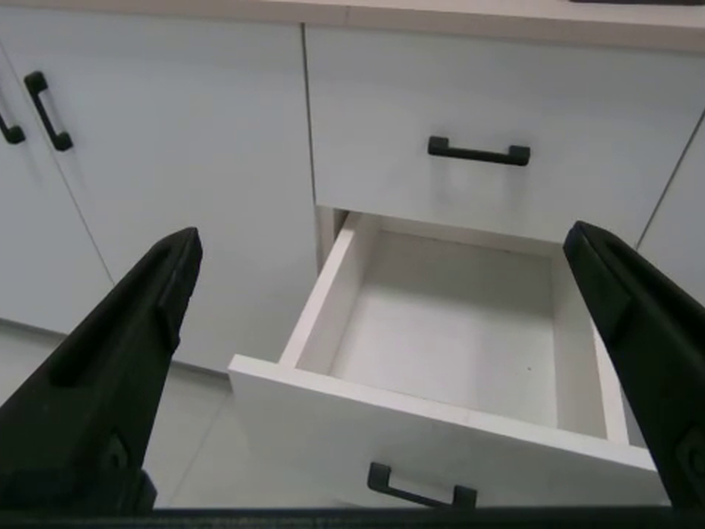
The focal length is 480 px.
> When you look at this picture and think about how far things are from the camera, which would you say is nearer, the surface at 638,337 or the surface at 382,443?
the surface at 638,337
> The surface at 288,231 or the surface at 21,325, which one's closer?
the surface at 288,231
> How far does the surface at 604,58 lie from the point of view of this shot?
16.7 in
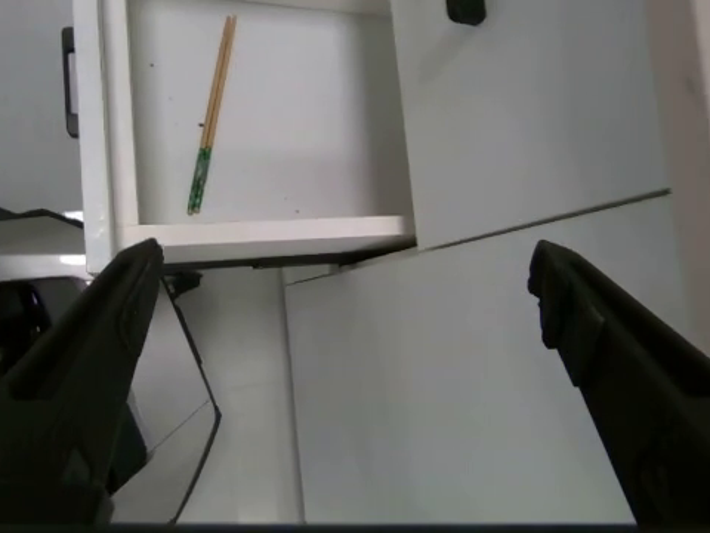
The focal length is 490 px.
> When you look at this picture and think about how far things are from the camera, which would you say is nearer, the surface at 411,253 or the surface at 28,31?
the surface at 411,253
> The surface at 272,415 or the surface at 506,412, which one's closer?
the surface at 506,412
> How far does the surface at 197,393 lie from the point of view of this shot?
24.2 in
